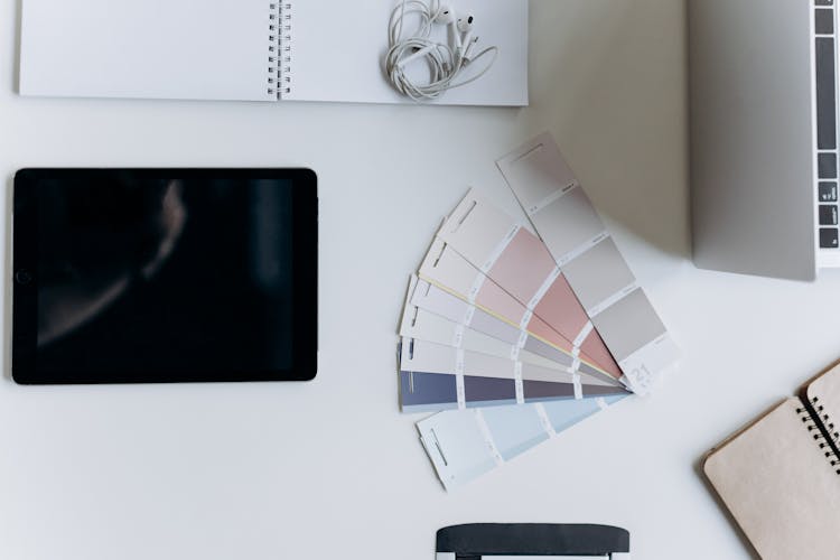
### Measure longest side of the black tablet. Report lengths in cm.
around 24.0 centimetres

